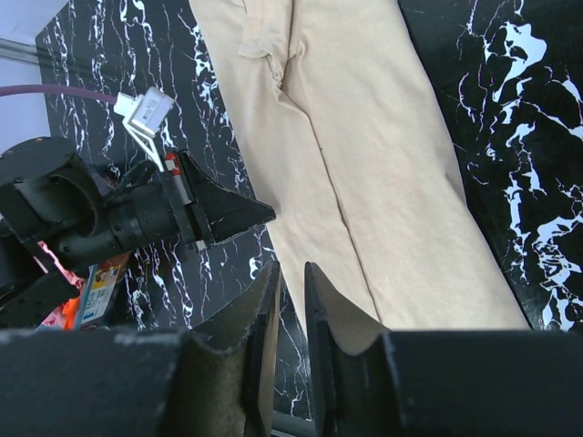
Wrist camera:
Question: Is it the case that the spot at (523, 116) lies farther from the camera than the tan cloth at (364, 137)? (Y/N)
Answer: N

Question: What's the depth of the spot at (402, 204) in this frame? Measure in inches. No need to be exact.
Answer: around 13 inches

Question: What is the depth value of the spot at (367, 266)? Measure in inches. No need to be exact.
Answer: around 14 inches

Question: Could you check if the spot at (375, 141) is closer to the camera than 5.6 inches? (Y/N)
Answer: N

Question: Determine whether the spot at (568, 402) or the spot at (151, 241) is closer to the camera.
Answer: the spot at (568, 402)

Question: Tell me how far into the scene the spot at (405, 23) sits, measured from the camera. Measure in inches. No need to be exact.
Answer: around 12 inches

